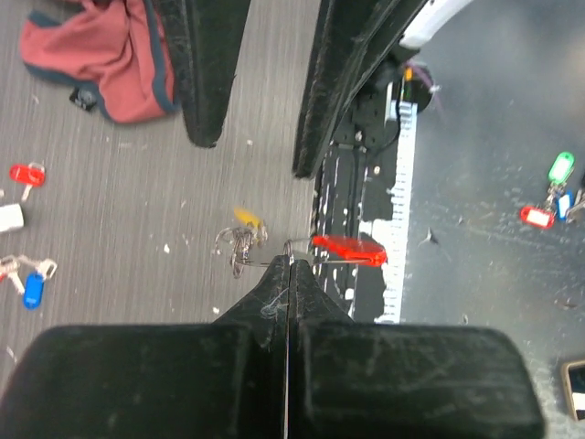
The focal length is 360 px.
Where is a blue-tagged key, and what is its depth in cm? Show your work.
Position in the image: (35, 281)
Edges: (30, 309), (37, 272)
Span in the image = sqrt((37 - 30)^2 + (309 - 272)^2) = 38 px
Physical span ≈ 4.9 cm
Depth = focal length * physical span / span in the image = 360 * 4.9 / 38 = 46.4 cm
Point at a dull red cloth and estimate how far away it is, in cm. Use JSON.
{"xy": [108, 50], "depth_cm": 46.5}
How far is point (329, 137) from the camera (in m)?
0.10
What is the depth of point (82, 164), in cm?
48.2
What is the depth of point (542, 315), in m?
0.51
